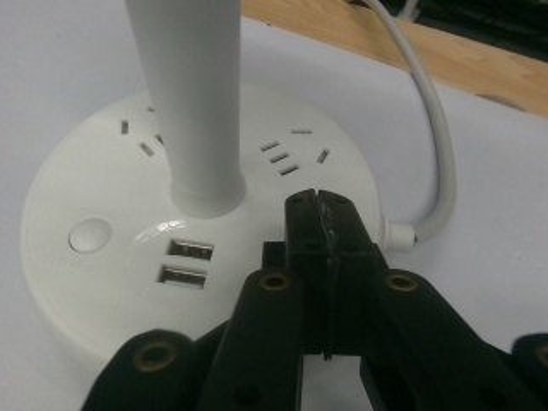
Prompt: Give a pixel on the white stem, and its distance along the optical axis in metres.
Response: (194, 103), 0.08 m

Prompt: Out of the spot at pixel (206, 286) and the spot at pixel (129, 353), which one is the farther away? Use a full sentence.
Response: Comparing how far the spot at pixel (206, 286) and the spot at pixel (129, 353) are from the camera, the farther is the spot at pixel (206, 286).

